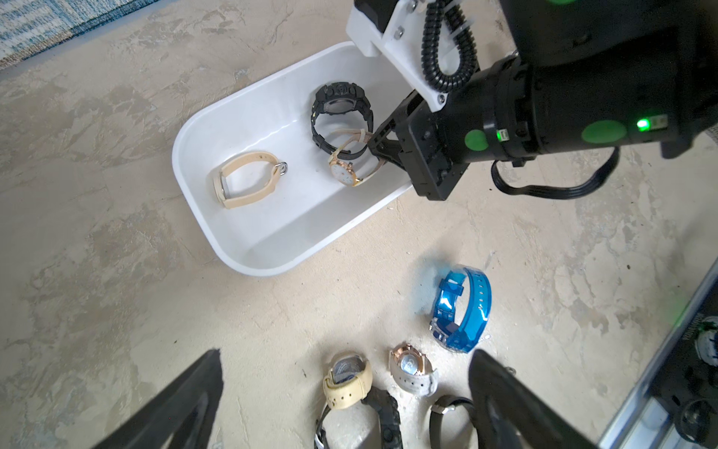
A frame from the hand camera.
Measured from the camera, the point at 301,172 is 294 mm away.
The z-distance from the camera to the point at 411,430 is 243 mm.
In the depth comparison of the point at 634,373 and the point at 462,115, the closer one is the point at 462,115.
Out of the point at 270,400 and the point at 476,244, closest to the camera is the point at 270,400.
Looking through the camera, the point at 535,411 is about 65 mm away.
In the real scene, the point at 476,244 and the point at 411,430 are separated by 194 mm, point to point.
